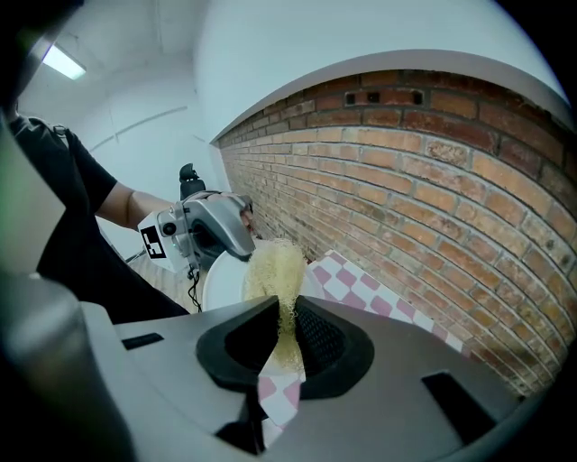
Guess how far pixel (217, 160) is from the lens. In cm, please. About 206.2 cm.
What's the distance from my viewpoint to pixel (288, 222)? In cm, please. About 98.2 cm.
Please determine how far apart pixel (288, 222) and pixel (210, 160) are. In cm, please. About 202.6 cm.
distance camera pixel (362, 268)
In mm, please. About 547 mm.
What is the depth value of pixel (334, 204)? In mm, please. About 553 mm.
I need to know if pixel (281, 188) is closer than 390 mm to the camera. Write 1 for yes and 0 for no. 0
